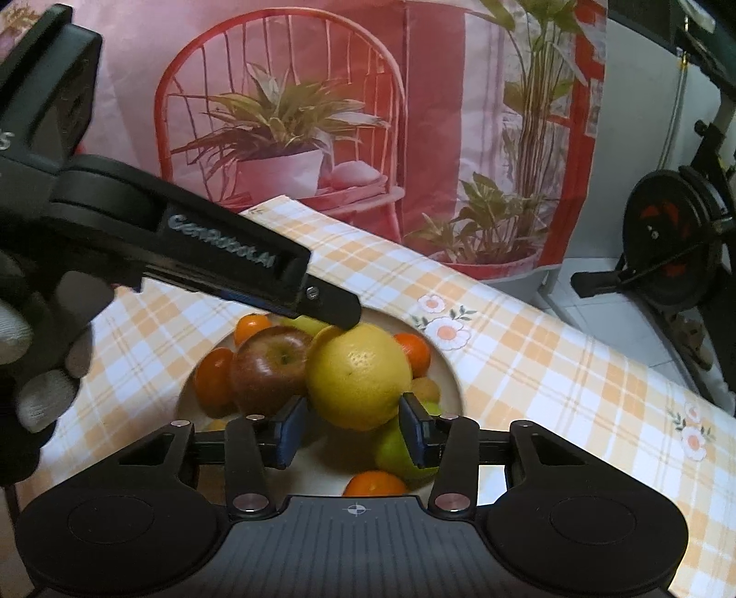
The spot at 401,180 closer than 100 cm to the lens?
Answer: yes
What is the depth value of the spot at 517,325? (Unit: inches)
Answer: approx. 11.6 in
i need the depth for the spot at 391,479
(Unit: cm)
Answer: approx. 17.3 cm
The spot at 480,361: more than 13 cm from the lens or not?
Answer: yes
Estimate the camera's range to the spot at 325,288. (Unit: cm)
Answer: approx. 15.2 cm
